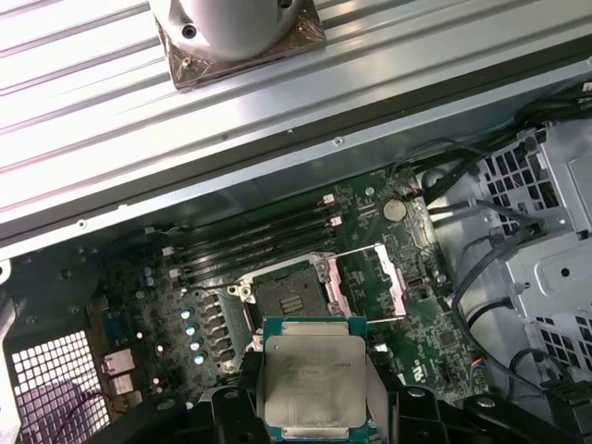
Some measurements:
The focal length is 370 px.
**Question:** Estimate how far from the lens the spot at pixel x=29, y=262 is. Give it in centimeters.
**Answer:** 21.7cm

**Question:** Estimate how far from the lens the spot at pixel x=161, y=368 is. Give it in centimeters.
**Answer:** 32.5cm

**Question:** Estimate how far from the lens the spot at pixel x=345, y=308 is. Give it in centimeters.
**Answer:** 31.6cm

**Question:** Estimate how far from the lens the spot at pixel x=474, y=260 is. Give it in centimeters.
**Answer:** 34.1cm

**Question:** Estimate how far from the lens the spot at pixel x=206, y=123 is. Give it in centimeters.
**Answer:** 36.9cm

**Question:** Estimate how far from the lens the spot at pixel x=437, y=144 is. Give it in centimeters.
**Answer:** 32.2cm

